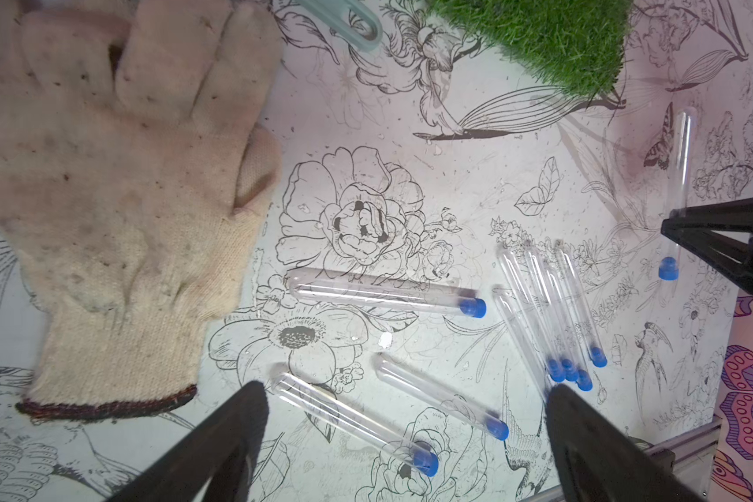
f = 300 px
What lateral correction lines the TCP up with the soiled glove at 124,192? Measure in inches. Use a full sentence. Compared with the fingertips, the soiled glove at 124,192 sits off to the side by 5.5 inches to the left.
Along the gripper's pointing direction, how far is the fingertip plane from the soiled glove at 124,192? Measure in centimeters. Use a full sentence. Only counting the approach direction, the soiled glove at 124,192 is forward of the fingertip plane by 7.5 centimeters.
